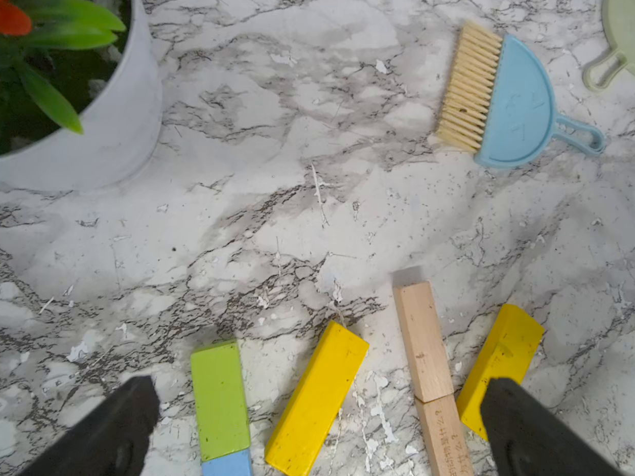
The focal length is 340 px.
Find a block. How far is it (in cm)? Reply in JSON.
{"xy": [303, 426], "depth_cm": 22.4}
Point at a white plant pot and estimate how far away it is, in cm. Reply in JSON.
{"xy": [68, 162], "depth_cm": 15.2}
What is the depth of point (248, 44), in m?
0.28
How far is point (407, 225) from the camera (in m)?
0.28
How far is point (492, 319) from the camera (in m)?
0.28
